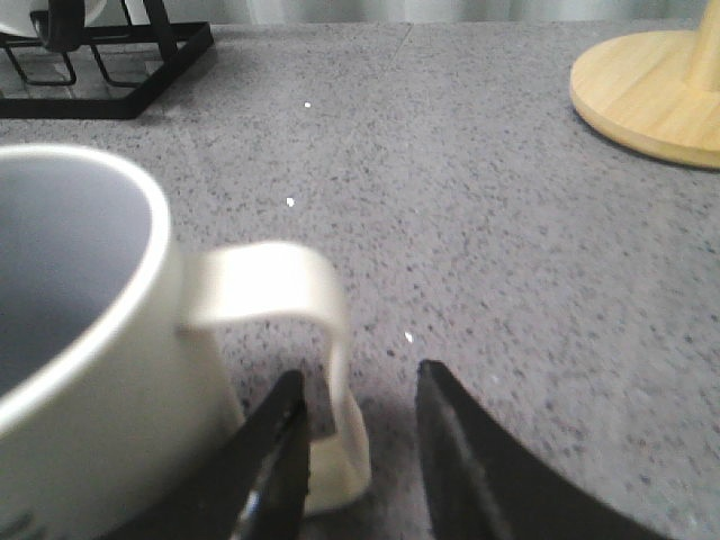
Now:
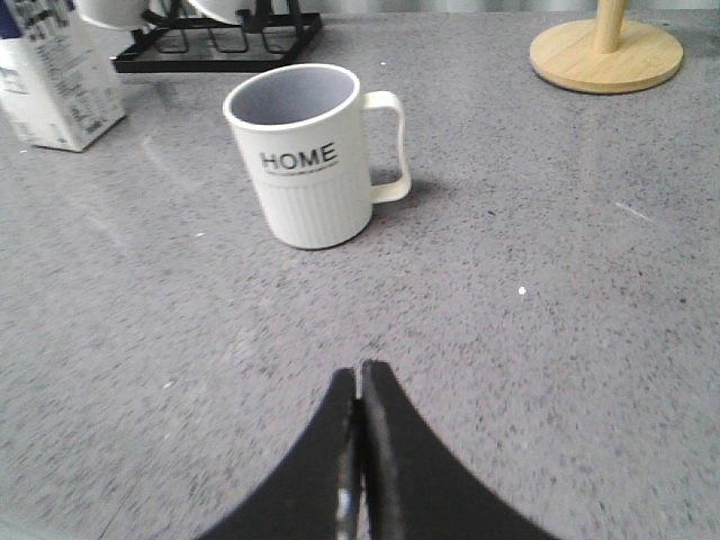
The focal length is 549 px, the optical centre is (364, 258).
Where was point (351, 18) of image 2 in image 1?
[260, 31]
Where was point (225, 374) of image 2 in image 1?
out of view
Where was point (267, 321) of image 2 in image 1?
out of view
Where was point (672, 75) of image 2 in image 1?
out of view
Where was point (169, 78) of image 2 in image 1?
out of view
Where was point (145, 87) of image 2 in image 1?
out of view
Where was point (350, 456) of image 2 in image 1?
on the gripper
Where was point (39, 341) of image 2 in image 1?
out of view
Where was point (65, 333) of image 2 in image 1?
out of view
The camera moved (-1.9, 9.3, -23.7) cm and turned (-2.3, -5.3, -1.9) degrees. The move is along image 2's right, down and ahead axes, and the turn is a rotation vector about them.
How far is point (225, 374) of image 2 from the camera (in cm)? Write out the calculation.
Match in image 1: out of view, so can't triangulate
Depth ≈ 29.4 cm
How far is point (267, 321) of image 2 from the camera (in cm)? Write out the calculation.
Match in image 1: out of view, so can't triangulate
Depth ≈ 31.8 cm
